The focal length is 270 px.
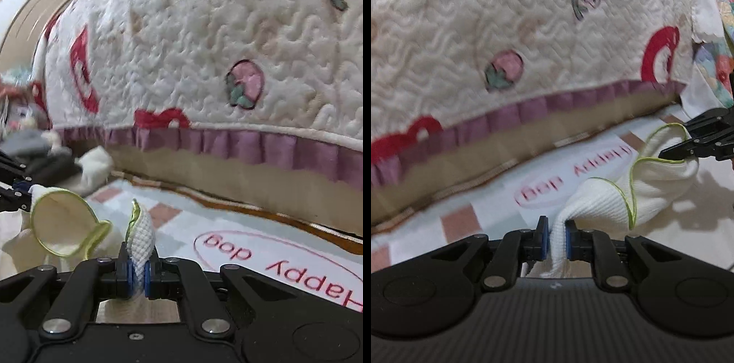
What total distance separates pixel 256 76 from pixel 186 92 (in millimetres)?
145

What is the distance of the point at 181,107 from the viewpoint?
466 mm

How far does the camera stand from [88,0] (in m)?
0.540

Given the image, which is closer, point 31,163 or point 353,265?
point 353,265

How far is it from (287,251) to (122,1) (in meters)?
0.526

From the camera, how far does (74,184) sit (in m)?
0.650

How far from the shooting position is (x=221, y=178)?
483 mm

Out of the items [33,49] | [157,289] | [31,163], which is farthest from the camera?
[33,49]

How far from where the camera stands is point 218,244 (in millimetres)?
388

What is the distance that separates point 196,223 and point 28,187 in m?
0.283

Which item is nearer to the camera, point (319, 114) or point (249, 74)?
point (319, 114)

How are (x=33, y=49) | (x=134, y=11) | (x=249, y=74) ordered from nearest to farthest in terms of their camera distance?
(x=249, y=74)
(x=134, y=11)
(x=33, y=49)

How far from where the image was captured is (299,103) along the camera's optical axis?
0.981ft

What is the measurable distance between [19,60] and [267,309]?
154.6 centimetres

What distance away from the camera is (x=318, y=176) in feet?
1.077

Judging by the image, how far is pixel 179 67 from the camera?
0.423 m

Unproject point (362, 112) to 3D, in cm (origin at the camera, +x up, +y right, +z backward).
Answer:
(7.3, 19.9, -23.7)

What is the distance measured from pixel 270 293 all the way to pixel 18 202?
0.745 feet

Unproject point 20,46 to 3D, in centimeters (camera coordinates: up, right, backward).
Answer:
(74.9, -83.6, -113.5)

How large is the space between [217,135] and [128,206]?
0.251m

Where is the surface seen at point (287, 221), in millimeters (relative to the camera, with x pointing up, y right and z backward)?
(-59, 164, -389)

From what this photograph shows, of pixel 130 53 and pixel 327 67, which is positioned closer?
pixel 327 67

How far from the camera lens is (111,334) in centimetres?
5.3
